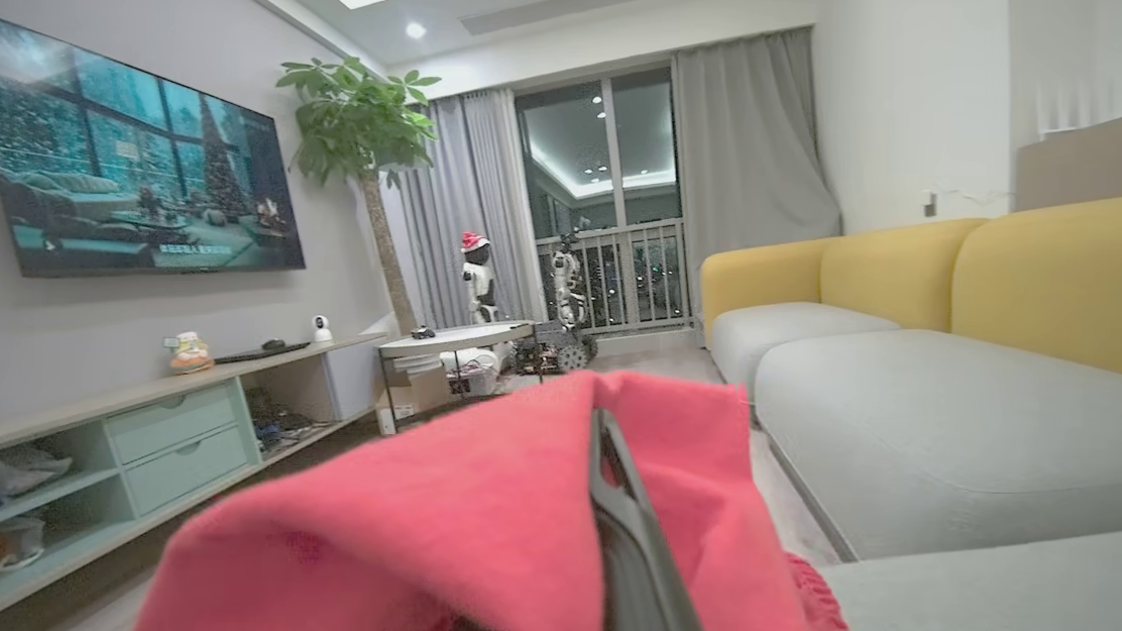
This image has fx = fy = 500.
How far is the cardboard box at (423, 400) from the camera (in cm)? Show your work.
True span ≈ 35.2 cm
Endpoints: (377, 405), (450, 398)
Apparent span = √((450 - 377)² + (405 - 398)²) = 73 px
Depth = focal length × true span / apparent span = 500 × 35.2 / 73 = 241.1 cm
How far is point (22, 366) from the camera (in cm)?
137.7
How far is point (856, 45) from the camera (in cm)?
266.8
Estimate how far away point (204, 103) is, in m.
2.06
